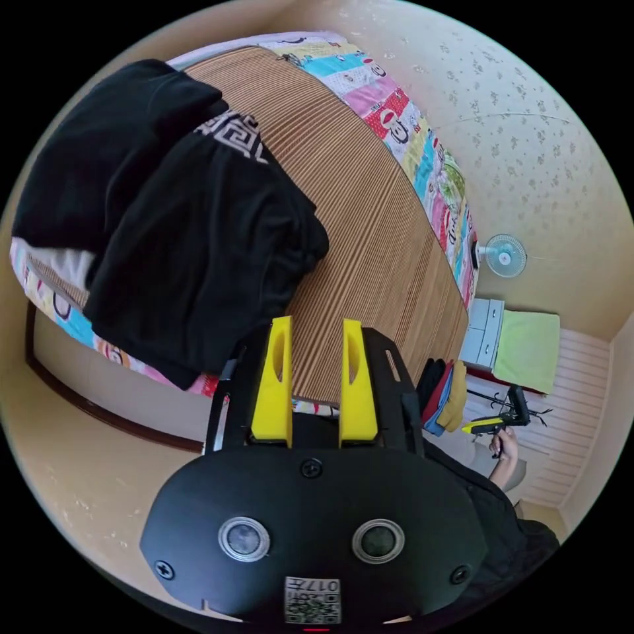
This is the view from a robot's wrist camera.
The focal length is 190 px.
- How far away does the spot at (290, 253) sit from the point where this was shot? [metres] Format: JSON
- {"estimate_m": 0.285}
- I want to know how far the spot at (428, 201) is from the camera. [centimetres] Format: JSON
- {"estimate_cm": 66.4}
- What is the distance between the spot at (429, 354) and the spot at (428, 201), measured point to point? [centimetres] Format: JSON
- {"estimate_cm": 74.2}
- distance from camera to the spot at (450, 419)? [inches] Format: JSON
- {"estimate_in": 27.5}
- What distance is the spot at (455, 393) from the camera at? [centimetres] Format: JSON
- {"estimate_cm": 68.3}
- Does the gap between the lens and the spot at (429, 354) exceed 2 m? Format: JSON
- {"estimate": false}
